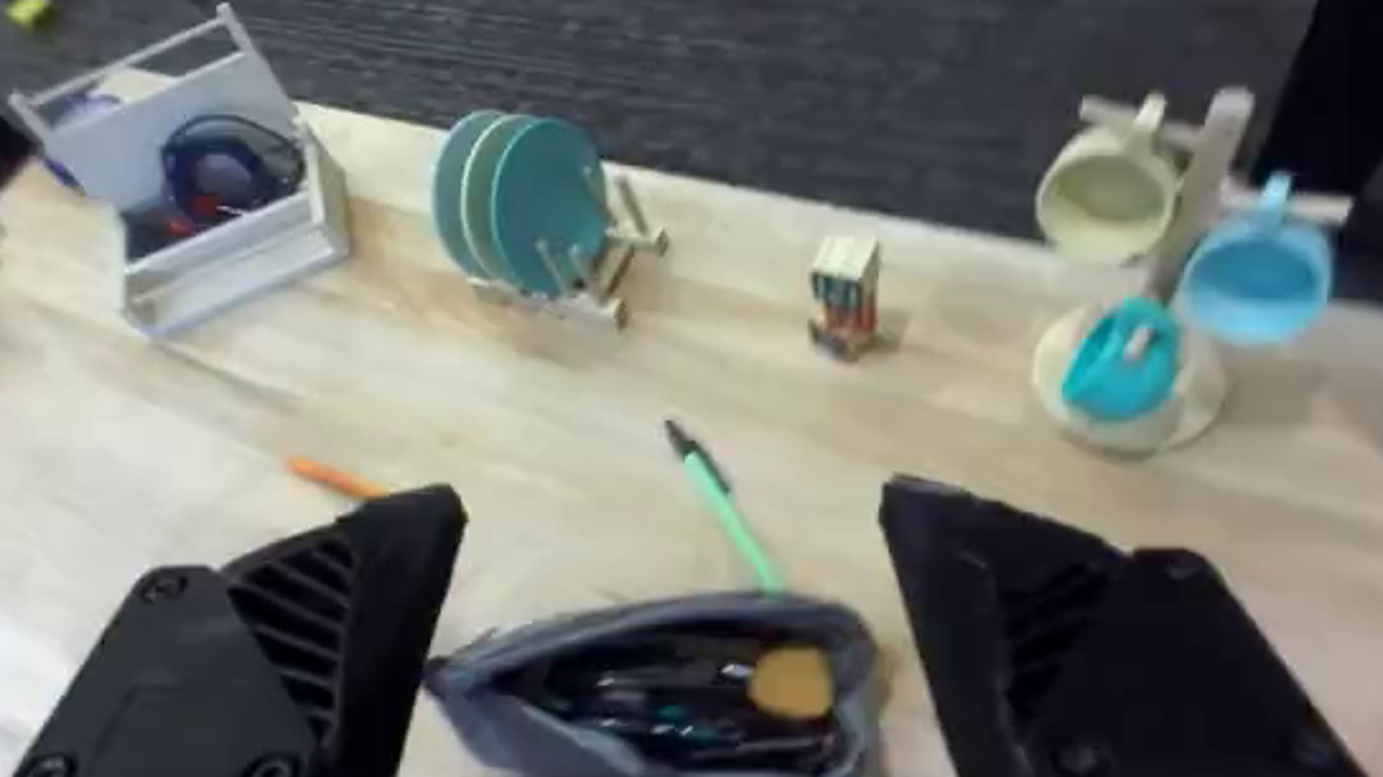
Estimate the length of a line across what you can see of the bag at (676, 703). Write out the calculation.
True size ≈ 21.6 cm
Edge pixels: (445, 710), (870, 698)
Size in pixels = √((870 - 445)² + (710 - 698)²) = 425 px
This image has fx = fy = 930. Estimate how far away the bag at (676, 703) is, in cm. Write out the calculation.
Depth = focal length · true size / size in pixels = 930 · 21.6 / 425 = 47.3 cm
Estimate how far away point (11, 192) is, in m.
0.92
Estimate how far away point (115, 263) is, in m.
0.76
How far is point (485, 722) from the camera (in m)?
0.47
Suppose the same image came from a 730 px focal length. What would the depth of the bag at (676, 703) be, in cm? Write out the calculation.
Depth = focal length · true size / size in pixels = 730 · 21.6 / 425 = 37.1 cm
